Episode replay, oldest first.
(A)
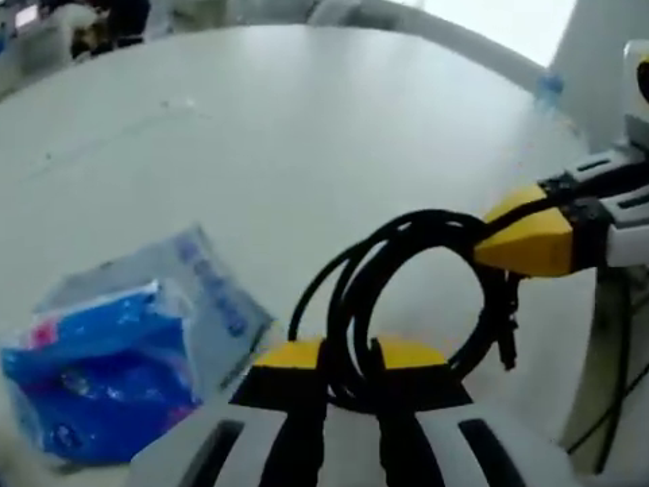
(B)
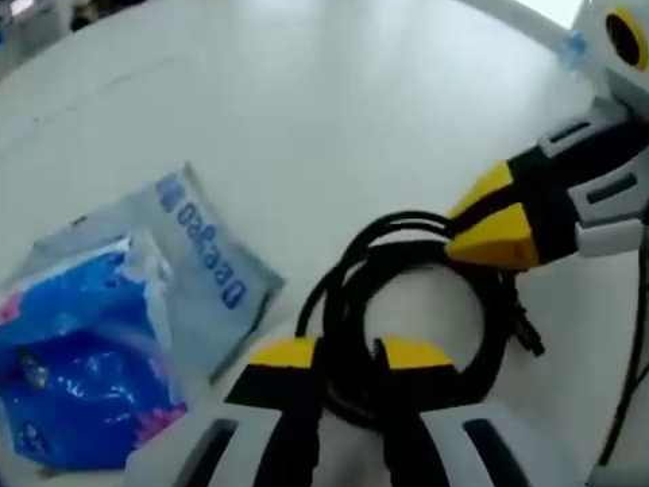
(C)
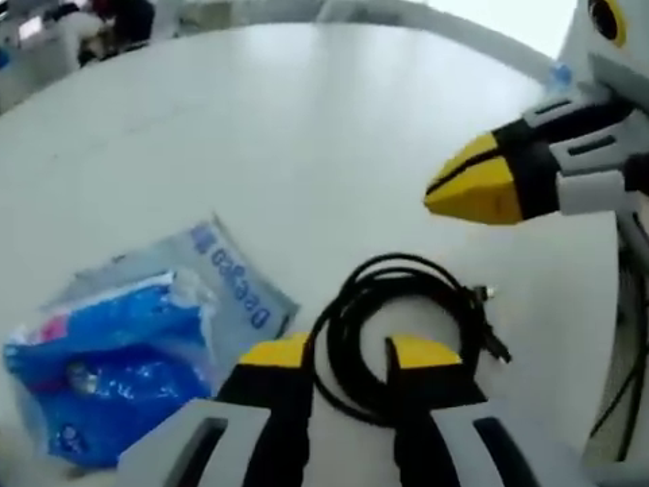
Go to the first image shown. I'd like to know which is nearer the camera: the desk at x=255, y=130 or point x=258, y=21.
the desk at x=255, y=130

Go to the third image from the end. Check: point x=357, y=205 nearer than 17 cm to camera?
no

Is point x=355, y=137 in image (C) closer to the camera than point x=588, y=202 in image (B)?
no

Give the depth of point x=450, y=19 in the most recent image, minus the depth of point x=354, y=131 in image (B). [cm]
134.2 cm

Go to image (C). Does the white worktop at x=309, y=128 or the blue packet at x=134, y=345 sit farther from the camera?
the white worktop

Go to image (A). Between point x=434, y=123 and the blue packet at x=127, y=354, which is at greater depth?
point x=434, y=123

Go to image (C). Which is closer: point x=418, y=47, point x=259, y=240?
point x=259, y=240

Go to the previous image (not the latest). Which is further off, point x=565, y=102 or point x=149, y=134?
point x=565, y=102

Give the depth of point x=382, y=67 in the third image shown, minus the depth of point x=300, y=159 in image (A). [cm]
23.9 cm

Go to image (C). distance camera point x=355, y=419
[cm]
about 13.9 cm

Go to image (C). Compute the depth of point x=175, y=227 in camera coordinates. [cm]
about 20.8 cm

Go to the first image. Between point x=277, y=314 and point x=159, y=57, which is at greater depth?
point x=159, y=57

